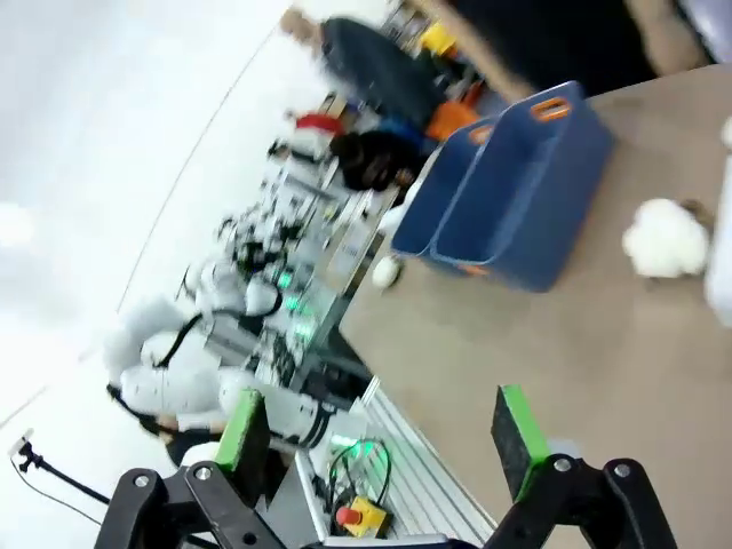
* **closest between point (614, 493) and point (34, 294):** point (614, 493)
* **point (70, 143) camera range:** 12.1ft
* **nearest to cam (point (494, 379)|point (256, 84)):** point (494, 379)
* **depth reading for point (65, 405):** 9.1ft
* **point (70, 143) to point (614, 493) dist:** 17.2ft
